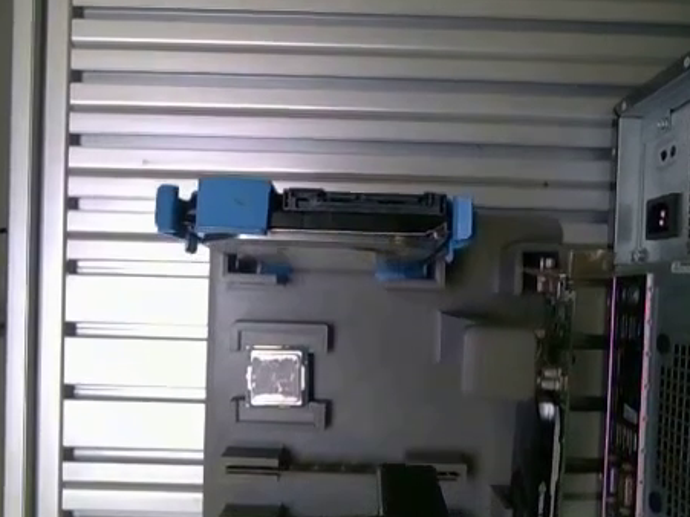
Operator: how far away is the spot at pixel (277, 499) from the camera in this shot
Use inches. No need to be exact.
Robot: Looks like 14 inches.
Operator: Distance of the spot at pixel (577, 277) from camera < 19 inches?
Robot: Yes.
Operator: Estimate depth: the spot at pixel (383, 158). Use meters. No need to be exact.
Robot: It's 0.38 meters away.
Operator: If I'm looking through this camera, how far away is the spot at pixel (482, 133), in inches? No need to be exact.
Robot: I'd say 15 inches.
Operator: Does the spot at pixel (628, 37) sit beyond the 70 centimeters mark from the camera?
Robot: No.
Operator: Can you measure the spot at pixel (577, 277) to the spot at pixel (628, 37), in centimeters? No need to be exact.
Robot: They're about 21 centimeters apart.
